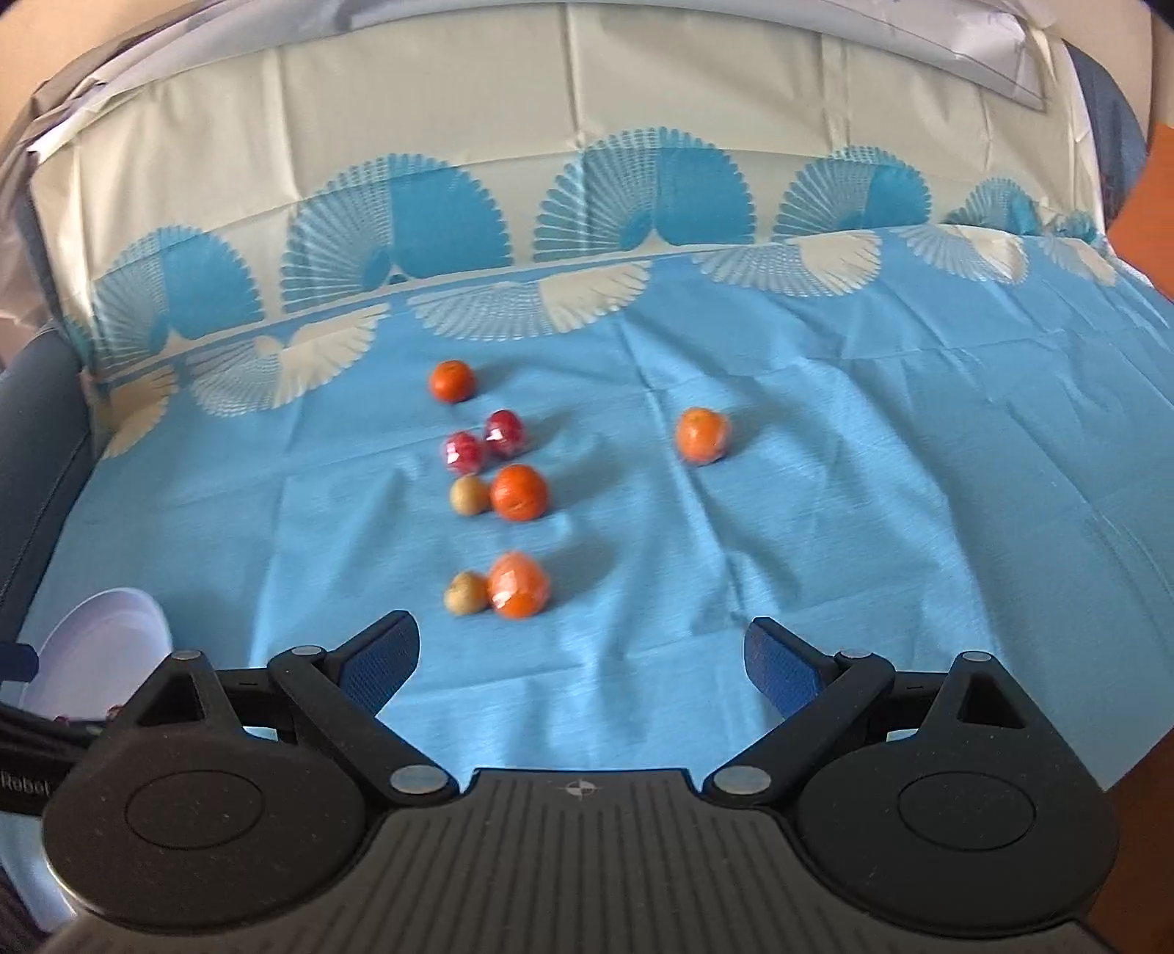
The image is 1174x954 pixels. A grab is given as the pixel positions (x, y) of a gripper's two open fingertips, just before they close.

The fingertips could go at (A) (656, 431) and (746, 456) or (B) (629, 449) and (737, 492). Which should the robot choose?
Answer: A

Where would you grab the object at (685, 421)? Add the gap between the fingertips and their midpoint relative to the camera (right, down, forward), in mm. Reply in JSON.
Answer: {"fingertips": [[651, 423], [755, 462]], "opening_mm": 82, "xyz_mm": [83, -35, 378]}

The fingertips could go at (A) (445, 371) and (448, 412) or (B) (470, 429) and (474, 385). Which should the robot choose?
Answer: A

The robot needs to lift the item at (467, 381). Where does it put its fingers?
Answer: [[426, 390], [485, 384]]

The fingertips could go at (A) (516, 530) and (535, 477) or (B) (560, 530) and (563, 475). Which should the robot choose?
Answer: A

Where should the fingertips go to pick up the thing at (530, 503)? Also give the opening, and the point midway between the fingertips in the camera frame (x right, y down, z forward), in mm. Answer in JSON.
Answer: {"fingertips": [[488, 497], [558, 508]], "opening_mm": 50, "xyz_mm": [-39, 7, 359]}

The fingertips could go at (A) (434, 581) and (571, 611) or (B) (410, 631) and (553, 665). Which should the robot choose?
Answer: A

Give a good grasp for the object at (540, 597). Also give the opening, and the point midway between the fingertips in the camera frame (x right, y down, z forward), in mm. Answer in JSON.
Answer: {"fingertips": [[484, 635], [525, 550]], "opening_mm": 61, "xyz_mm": [-45, 58, 316]}

